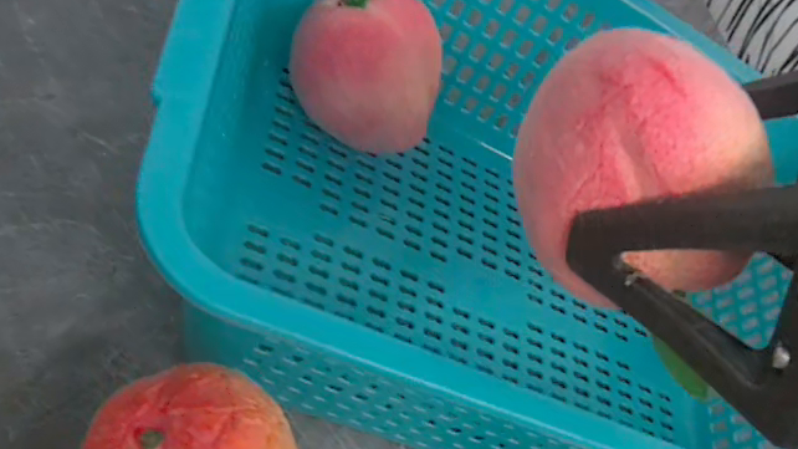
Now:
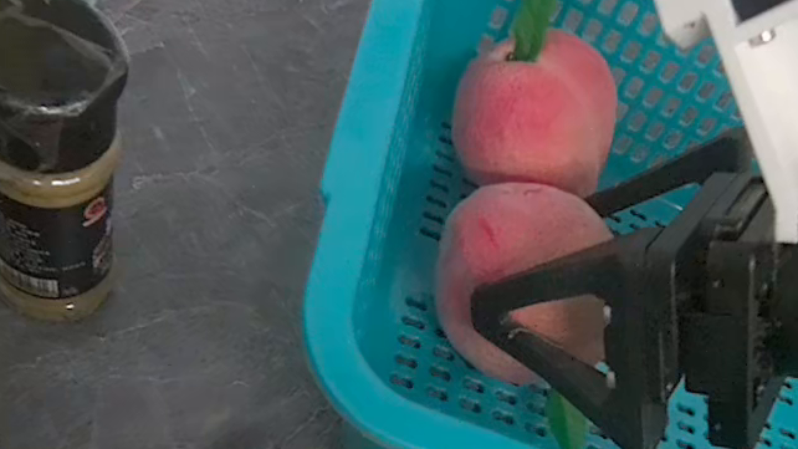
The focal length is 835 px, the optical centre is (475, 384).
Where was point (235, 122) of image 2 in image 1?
[75, 55]
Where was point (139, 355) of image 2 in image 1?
out of view
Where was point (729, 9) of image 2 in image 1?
moved
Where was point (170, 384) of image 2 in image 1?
[13, 294]
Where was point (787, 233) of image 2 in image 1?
moved
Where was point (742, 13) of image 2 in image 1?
moved
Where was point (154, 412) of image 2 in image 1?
out of view
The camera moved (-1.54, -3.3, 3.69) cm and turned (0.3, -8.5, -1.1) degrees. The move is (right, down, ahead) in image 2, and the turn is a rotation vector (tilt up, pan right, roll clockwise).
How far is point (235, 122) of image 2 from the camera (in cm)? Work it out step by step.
In image 1: (75, 55)
Lens distortion: small, but non-square pixels can throw off triangulation
Depth ≈ 35.8 cm
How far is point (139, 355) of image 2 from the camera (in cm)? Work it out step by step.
In image 1: out of view, so can't triangulate
Depth ≈ 30.0 cm
